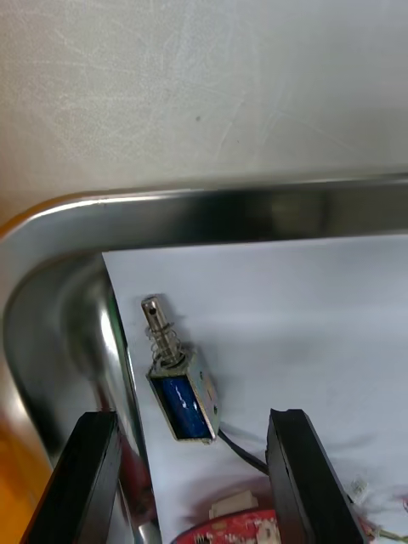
I want the one farther from the camera, the spot at (337,410) or the spot at (115,167). Use a full sentence. Answer: Of the spot at (337,410) and the spot at (115,167), the one farther from the camera is the spot at (337,410).
Depth estimate for the spot at (187,69), please. Use a full sentence. Answer: Seen from the camera, the spot at (187,69) lies at a depth of 3.3 inches.
I want to know how far the spot at (376,207) is from the camera. Use a full sentence. Answer: From the lens, the spot at (376,207) is about 2.8 inches away.
How much distance separates the camera from the spot at (201,227)? Use a full sentence. Answer: The estimated depth of the spot at (201,227) from the camera is 2.9 inches.
Along the viewing direction, how far away is the spot at (253,331)? Use a full sentence. Answer: The spot at (253,331) is at a depth of 4.4 inches.
